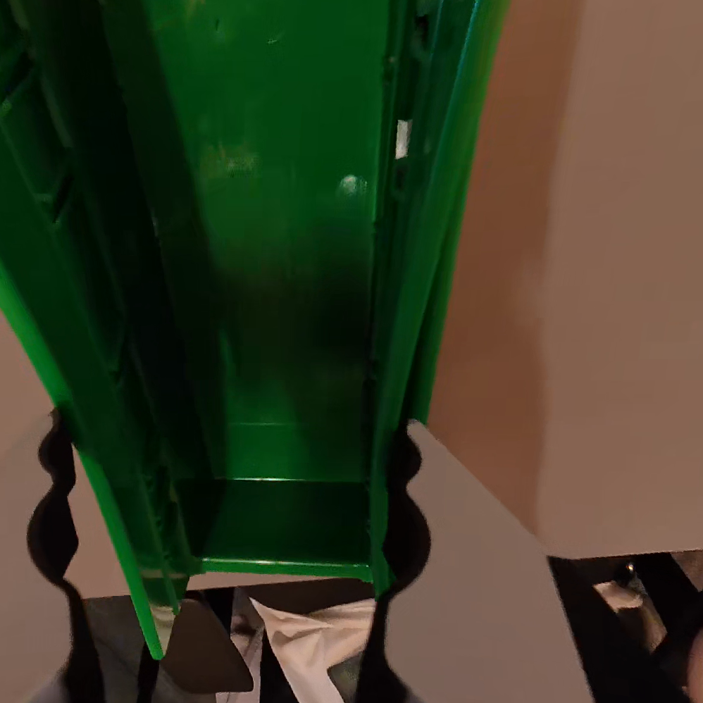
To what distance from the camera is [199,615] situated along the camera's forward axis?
0.533 metres

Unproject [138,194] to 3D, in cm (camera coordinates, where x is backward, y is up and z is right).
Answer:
(-17.3, 4.5, -6.5)

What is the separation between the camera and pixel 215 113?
17.0 centimetres

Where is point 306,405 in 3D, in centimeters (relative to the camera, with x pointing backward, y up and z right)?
(-22.6, -2.4, -1.9)

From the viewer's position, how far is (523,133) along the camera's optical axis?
25.4 cm

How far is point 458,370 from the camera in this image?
0.318 metres

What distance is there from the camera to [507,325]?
0.997 feet

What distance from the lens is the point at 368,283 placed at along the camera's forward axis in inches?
7.83

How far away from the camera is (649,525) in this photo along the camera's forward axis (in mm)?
402

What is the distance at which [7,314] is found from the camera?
110 mm

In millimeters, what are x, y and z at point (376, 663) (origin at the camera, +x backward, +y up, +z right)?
(-69, -41, 3)

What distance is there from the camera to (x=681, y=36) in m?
0.243
